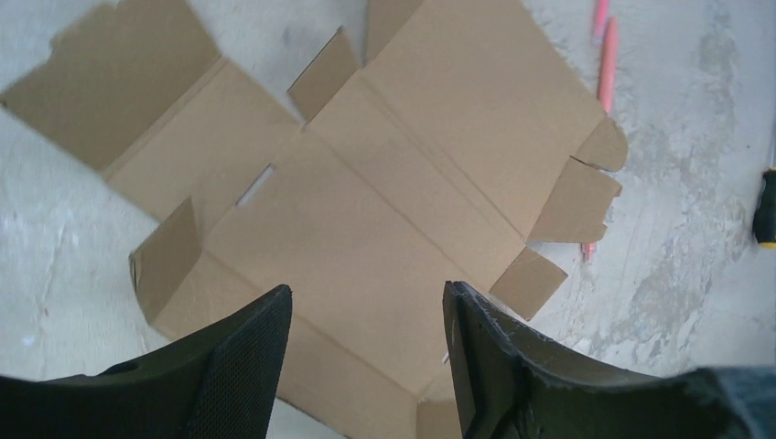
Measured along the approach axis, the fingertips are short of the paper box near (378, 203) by 3.8 in.
